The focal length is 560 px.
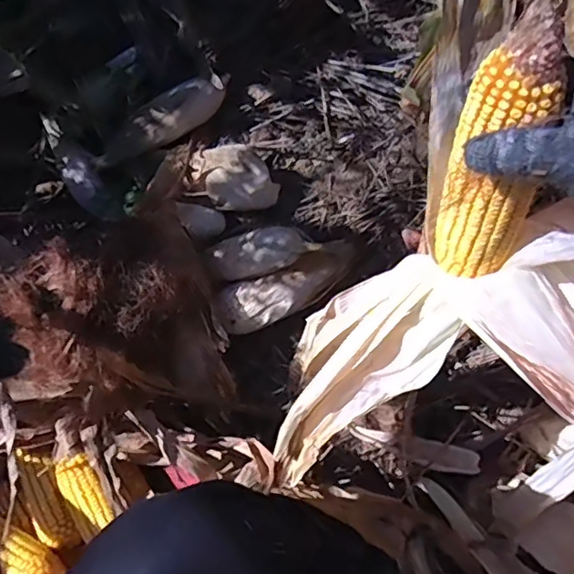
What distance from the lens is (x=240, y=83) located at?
82.6 cm

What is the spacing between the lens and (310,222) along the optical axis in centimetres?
78.7

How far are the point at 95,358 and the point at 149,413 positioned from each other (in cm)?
8.9

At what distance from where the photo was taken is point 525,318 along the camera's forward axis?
43.1 cm

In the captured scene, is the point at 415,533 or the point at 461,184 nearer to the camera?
the point at 461,184

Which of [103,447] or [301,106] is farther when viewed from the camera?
[301,106]

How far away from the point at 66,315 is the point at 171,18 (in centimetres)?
48.8

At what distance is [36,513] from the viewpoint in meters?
0.647

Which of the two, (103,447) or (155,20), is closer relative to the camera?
(103,447)

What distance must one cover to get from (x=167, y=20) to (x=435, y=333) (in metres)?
0.630

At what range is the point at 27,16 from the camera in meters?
0.753

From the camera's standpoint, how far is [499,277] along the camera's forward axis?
1.432 feet

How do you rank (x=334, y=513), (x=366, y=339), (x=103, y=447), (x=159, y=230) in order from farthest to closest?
1. (x=159, y=230)
2. (x=334, y=513)
3. (x=103, y=447)
4. (x=366, y=339)

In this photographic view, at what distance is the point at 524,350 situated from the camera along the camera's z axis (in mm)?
442

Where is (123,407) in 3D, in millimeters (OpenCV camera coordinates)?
(-183, 135, 621)

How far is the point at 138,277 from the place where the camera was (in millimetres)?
637

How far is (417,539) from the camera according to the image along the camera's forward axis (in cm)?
67.4

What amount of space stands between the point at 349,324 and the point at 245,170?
1.033ft

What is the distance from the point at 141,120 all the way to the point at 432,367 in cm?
51.0

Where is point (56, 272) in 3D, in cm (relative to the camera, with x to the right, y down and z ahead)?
(-25.1, -1.5, 60.5)

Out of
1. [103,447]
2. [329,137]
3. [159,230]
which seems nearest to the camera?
[103,447]

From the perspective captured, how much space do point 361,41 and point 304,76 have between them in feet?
0.324

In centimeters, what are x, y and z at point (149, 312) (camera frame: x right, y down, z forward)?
(-15.2, 2.8, 61.7)
